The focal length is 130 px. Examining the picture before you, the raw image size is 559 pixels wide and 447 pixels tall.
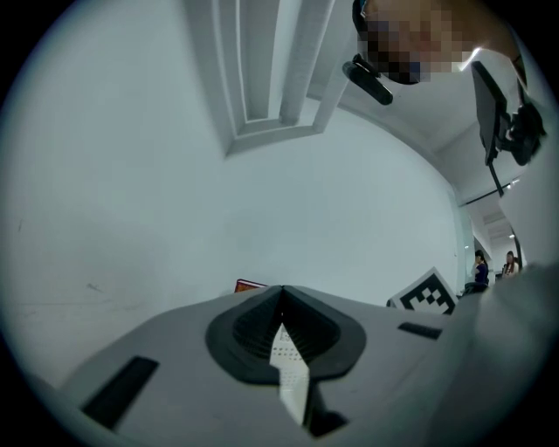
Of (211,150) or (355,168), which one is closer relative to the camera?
(211,150)

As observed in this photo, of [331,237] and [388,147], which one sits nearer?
[331,237]

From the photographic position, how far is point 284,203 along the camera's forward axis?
613mm

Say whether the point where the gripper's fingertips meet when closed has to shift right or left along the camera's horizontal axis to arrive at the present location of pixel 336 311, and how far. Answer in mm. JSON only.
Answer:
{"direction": "right", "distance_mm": 25}

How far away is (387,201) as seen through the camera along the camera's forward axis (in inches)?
28.01

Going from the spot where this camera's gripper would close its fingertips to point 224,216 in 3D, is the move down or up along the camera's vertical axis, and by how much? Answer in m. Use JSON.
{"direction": "up", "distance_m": 0.072}

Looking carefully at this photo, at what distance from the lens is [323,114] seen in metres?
0.665

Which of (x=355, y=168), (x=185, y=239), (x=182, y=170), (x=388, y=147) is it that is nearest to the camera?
(x=182, y=170)

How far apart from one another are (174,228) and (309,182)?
2.100 ft

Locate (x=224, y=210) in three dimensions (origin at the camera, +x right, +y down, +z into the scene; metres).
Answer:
(-0.247, -0.047, 0.569)

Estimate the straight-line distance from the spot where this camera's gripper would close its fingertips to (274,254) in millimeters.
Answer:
443

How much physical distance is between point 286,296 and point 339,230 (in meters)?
0.587

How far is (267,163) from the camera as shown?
26.24 inches

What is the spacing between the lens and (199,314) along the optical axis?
57 mm

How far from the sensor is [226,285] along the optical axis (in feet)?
1.578

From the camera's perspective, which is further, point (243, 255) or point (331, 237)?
point (331, 237)

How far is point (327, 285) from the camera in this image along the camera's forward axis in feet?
1.738

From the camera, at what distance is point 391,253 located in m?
0.613

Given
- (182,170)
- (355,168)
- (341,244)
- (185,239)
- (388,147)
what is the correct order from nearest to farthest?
(182,170) < (185,239) < (341,244) < (355,168) < (388,147)

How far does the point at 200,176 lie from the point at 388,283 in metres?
1.070

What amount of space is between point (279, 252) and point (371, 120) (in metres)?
2.207

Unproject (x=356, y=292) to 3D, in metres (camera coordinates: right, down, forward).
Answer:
(0.368, 0.340, 0.533)

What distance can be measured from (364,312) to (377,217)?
80.0 centimetres

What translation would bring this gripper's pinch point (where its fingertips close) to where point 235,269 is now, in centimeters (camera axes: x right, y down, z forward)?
(-18.8, 14.4, 39.5)

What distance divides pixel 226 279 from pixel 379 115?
8.453ft

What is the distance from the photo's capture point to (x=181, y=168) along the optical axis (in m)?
0.369

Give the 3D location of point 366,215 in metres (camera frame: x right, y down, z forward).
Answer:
(0.482, -0.033, 0.656)
